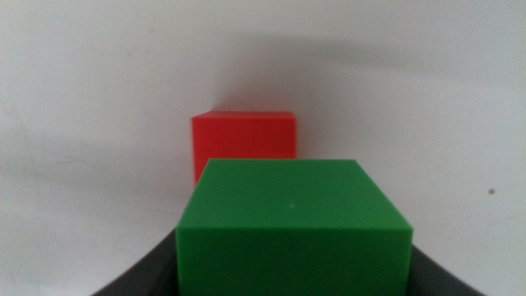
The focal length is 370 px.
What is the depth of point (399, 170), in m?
0.219
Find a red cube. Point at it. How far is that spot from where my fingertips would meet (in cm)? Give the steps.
Where the fingertips would meet: at (280, 250), depth ≈ 11.9 cm
Red cube: at (244, 140), depth ≈ 17.9 cm
Forward = object depth - fingertip depth = 17.9 - 11.9 = 6.0 cm
Right of the fingertips ≈ -1.4 cm
Down from the fingertips ≈ -3.7 cm
Straight-line distance = √(forward² + right² + down²) = √(6.0² + (-1.4)² + (-3.7)²) = 7.2 cm
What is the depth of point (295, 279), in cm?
8.5
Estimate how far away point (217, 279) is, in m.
0.085
